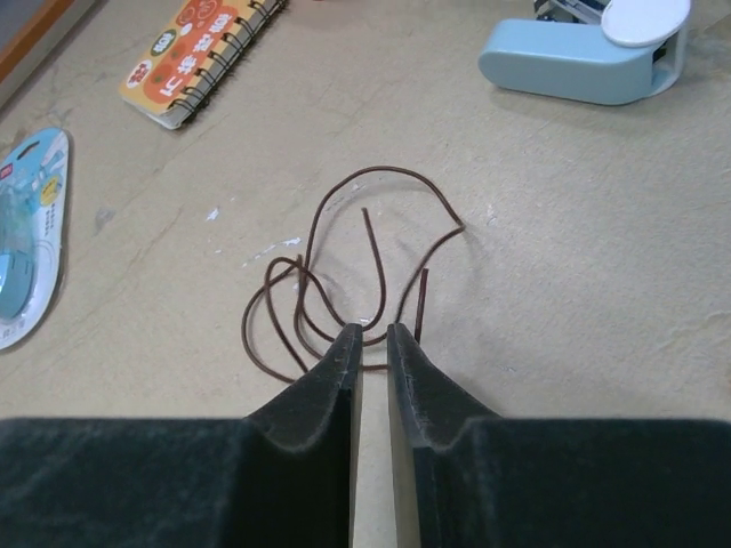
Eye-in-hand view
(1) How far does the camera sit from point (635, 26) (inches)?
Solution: 6.2 inches
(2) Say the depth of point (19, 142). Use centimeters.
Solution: 37.2 centimeters
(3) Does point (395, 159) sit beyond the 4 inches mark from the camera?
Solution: Yes
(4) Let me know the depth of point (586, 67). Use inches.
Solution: 6.5 inches
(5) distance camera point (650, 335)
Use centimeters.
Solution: 14.5 centimeters
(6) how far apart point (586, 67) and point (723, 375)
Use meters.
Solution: 0.106 meters
